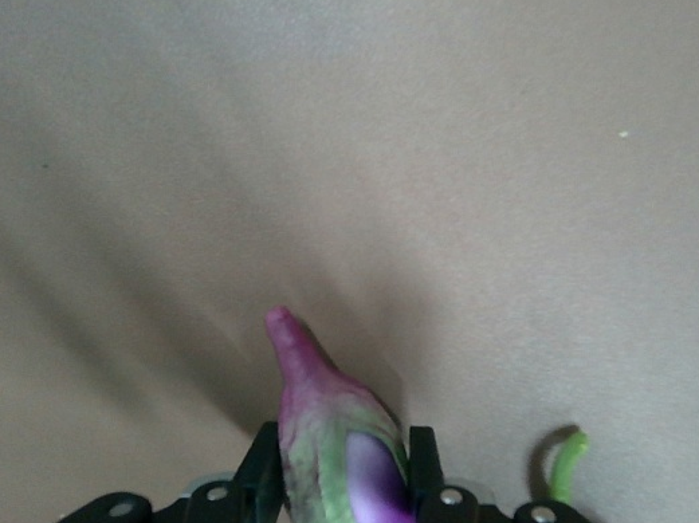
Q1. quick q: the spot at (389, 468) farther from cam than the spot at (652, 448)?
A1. No

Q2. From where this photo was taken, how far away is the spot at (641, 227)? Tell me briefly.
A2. Around 6.0 inches.

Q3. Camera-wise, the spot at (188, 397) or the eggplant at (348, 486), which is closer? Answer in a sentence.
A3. The eggplant at (348, 486) is closer.

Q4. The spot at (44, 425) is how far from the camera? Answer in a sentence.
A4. The spot at (44, 425) sits about 6.6 inches away.

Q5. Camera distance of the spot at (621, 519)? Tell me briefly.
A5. 6.6 inches, roughly.

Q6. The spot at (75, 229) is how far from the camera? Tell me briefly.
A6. Around 6.2 inches.

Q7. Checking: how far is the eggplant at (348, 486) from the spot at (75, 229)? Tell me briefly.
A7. Roughly 4.2 inches.

